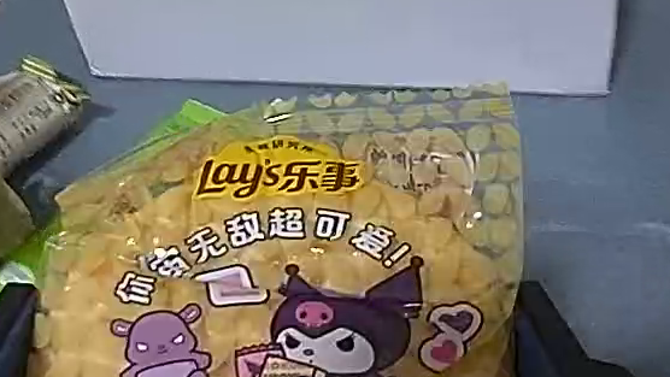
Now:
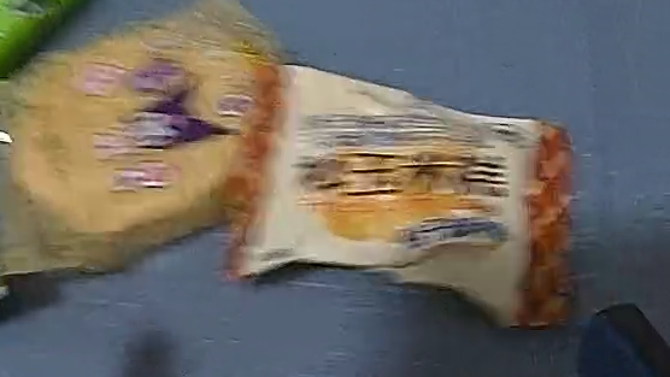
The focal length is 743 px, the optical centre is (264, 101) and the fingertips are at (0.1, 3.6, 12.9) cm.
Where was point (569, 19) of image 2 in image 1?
[663, 289]
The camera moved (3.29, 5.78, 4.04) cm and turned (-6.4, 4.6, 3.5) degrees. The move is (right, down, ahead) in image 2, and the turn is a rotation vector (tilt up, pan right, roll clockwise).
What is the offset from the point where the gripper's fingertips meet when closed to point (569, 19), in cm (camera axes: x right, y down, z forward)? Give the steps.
Same point in image 1: (663, 289)
Lens distortion: too large to triangulate
Depth by eye ≈ 22.0 cm
Right of the camera ≈ 9.6 cm
Down from the camera ≈ -2.6 cm
From the fingertips = (right, down, depth) - fingertips = (9.6, -2.6, 22.0) - (0.1, 3.6, 12.9) = (9.5, -6.2, 9.1) cm
Is that point where the fingertips would close? no
